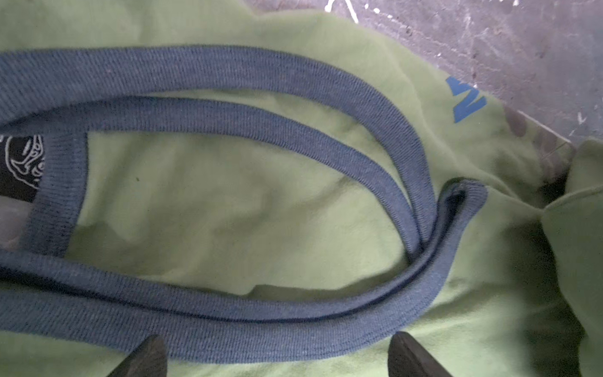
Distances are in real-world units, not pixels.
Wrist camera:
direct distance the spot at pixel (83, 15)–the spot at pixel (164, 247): 93 mm
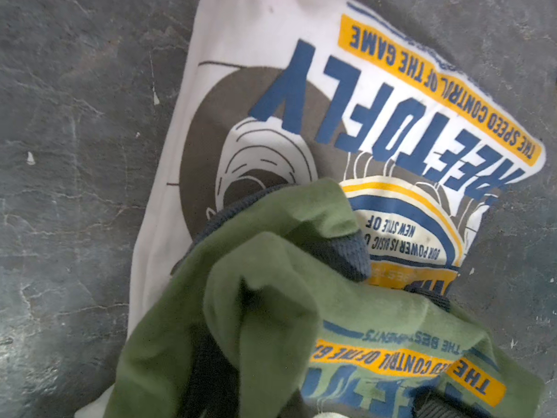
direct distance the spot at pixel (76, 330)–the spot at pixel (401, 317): 136 mm
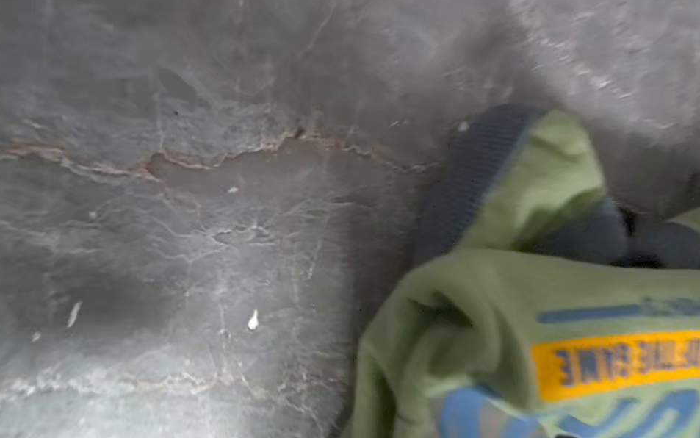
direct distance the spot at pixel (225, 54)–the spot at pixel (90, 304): 59 mm
